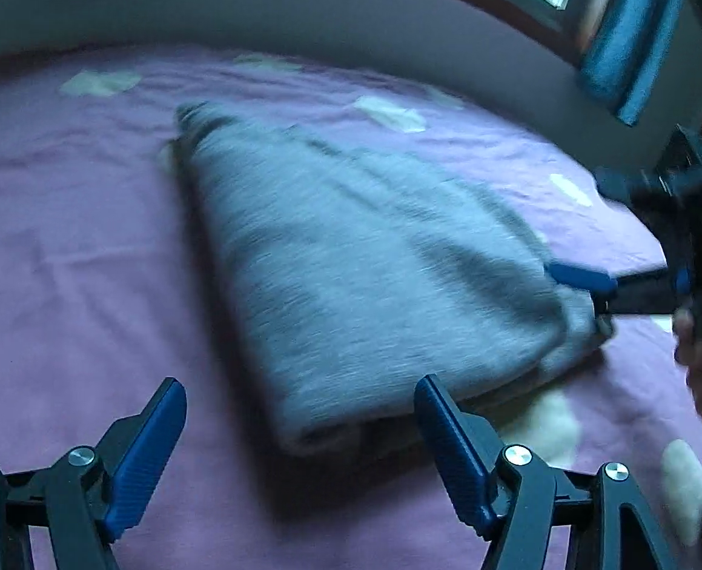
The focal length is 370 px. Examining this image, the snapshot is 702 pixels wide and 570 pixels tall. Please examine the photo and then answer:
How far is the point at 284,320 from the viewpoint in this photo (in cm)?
13.8

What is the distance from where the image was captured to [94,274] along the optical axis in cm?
15.9

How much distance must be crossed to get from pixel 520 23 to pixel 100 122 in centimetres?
100.4

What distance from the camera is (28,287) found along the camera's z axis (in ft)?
0.447

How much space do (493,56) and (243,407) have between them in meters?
1.001

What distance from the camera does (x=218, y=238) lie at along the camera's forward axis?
0.566ft

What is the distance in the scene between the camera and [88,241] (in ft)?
0.563

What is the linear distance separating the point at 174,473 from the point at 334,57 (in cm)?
76.2

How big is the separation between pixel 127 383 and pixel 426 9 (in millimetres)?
871

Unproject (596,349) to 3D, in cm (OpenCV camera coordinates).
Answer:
(20.7, 5.2, 25.9)

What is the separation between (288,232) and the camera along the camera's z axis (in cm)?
17.0

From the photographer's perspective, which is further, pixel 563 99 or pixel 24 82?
pixel 563 99

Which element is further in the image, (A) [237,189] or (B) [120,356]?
(A) [237,189]

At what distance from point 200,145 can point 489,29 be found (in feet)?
2.860

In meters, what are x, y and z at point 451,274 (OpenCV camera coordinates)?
(0.052, -0.006, 0.188)

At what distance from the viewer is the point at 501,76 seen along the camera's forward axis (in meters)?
0.836

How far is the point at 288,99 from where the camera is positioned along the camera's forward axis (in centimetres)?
42.3

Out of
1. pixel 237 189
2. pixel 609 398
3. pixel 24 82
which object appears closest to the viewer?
pixel 237 189

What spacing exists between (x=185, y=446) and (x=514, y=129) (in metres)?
0.901

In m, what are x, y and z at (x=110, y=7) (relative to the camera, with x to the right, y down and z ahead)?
(-0.392, -0.488, 0.405)

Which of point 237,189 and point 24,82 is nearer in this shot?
point 237,189

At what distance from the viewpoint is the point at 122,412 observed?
12.1cm

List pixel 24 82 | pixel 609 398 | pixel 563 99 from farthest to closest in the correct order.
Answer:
1. pixel 563 99
2. pixel 24 82
3. pixel 609 398
